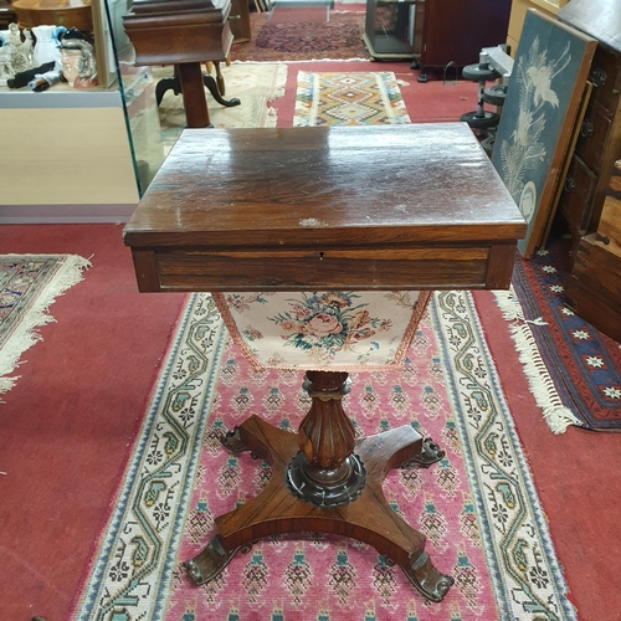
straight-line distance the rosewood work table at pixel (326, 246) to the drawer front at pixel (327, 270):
0.04 meters
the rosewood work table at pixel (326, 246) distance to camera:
1.45 meters
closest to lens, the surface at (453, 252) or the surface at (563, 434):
the surface at (453, 252)
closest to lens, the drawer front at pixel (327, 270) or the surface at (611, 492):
the drawer front at pixel (327, 270)
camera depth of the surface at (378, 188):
1.52 meters
